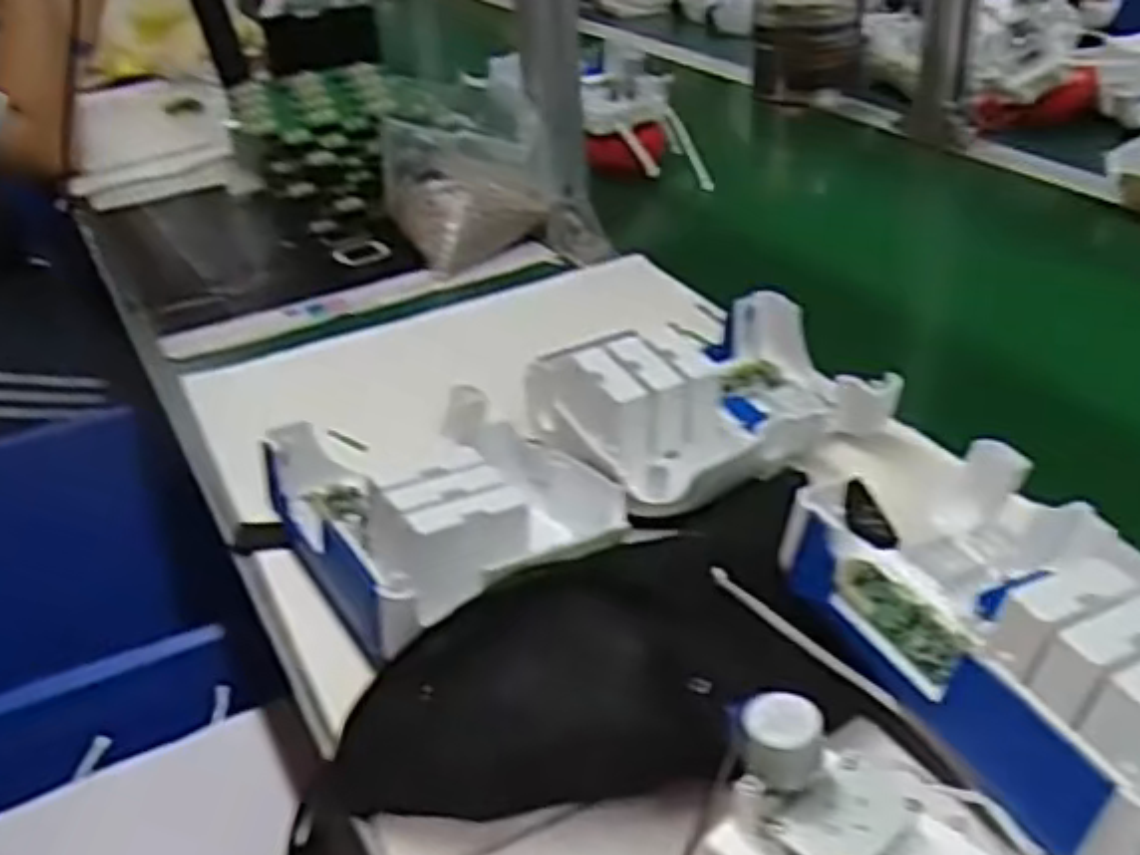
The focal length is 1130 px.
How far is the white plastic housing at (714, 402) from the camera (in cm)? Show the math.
Endpoints: (591, 466), (898, 376)
True size ≈ 19.1 cm
Size in the image = √((898 - 591)² + (466 - 376)²) = 320 px
Distance from the camera = focal length · true size / size in the image = 1130 · 19.1 / 320 = 67.4 cm
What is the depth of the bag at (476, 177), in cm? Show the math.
Endpoints: (413, 79), (463, 271)
True size ≈ 16.9 cm
Size in the image = √((463 - 413)² + (271 - 79)²) = 198 px
Distance from the camera = focal length · true size / size in the image = 1130 · 16.9 / 198 = 96.4 cm
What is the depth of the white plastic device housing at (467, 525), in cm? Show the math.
Endpoints: (345, 626), (615, 483)
True size ≈ 16.4 cm
Size in the image = √((615 - 345)² + (626 - 483)²) = 306 px
Distance from the camera = focal length · true size / size in the image = 1130 · 16.4 / 306 = 60.6 cm
